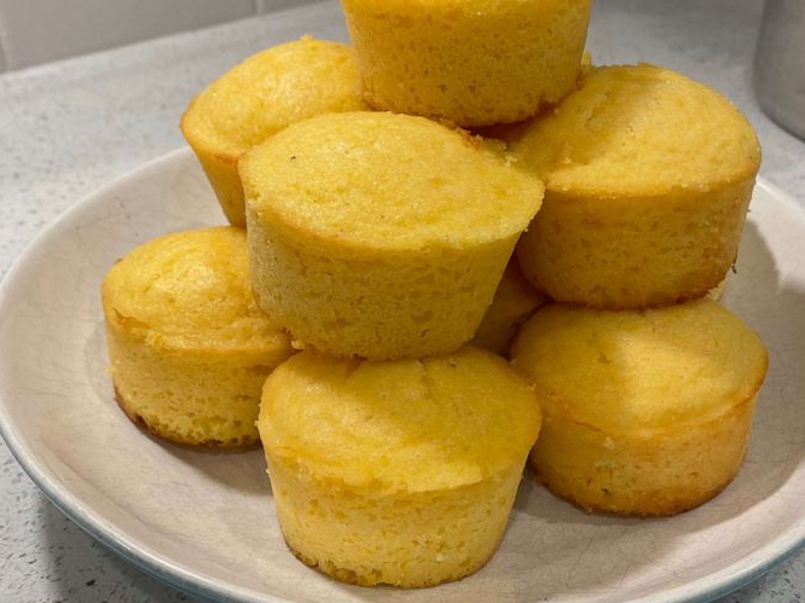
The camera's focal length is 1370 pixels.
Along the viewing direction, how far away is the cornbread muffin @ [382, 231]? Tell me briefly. Approximately 0.317 m.
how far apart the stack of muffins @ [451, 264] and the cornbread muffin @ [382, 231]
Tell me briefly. roughly 0.018 m
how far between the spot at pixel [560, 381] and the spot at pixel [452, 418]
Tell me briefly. The distance is about 0.035 m.
